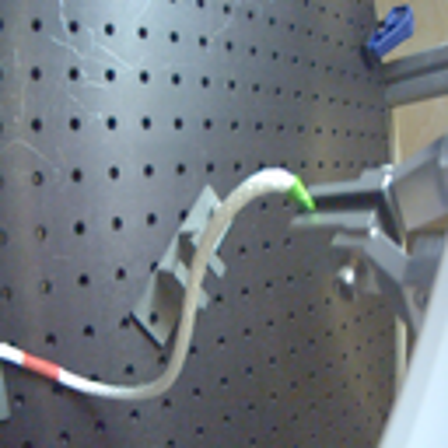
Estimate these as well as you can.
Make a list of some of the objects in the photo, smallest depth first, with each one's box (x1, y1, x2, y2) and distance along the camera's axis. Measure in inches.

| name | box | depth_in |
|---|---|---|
| gray metal bracket | [133, 186, 228, 346] | 9.4 |
| blue clamp | [364, 4, 413, 66] | 15.2 |

